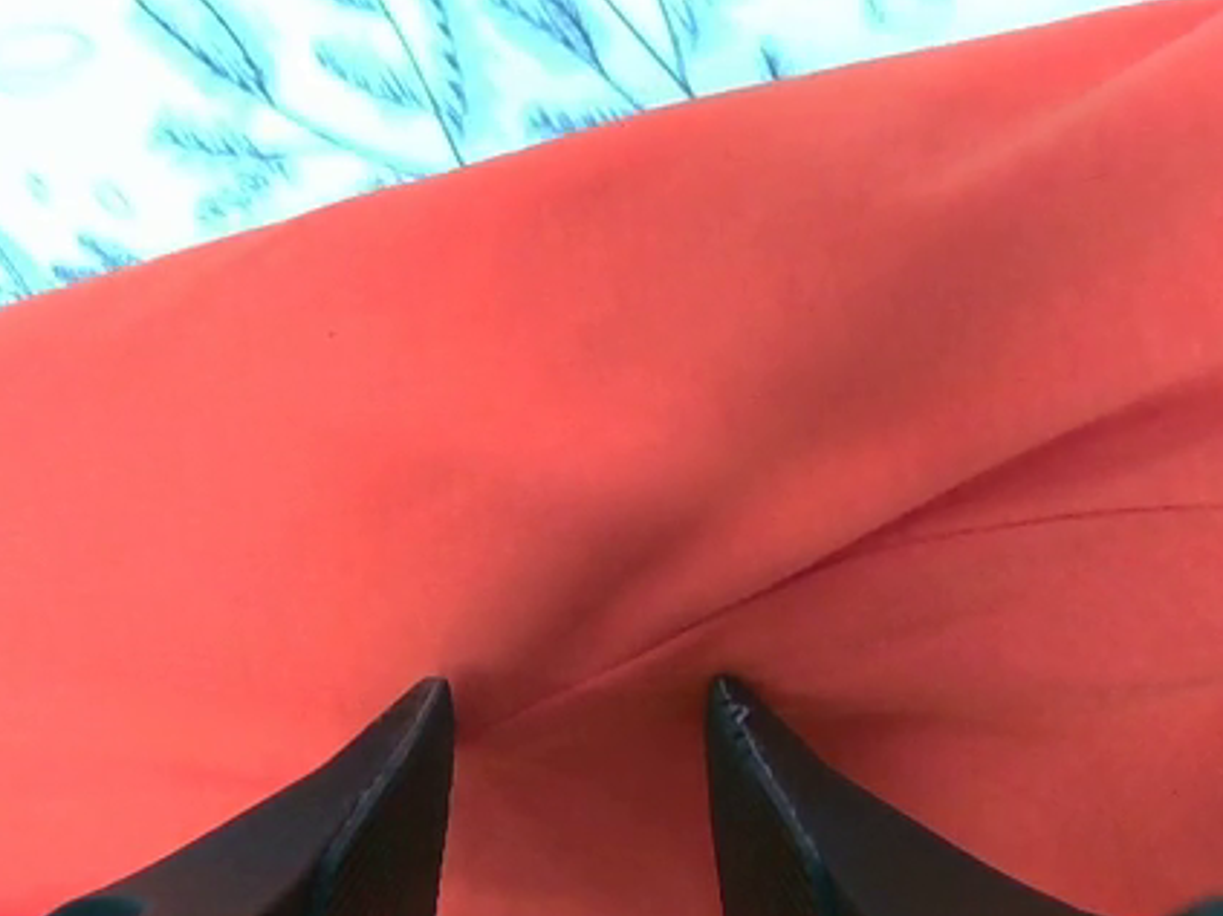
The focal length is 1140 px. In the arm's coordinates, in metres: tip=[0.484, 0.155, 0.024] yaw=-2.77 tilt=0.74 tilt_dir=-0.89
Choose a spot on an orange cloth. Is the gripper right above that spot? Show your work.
Orange cloth: at (1027, 397)
Going straight down, the gripper lands at: (579, 700)
Gap right in the image ≈ 0.052 m
Gap up in the image ≈ 0.041 m
Image right, in the arm's axes = (cos(yaw), sin(yaw)) = (cos(-2.77), sin(-2.77)) = (-0.932, -0.363)
Image up, in the arm's axes = (-sin(yaw), cos(yaw)) = (0.363, -0.932)
Move = gap right × image right + gap up × image up = 0.052 × (-0.932, -0.363) + 0.041 × (0.363, -0.932) = (-0.034, -0.057) m
New position = tip + move = (0.484, 0.155) + (-0.034, -0.057) = (0.450, 0.098) m
Length of the move = √((-0.034)² + (-0.057)²) = 0.066 m
Lined up (within 0.02 m)? 0.066 ≥ 0.02, so no
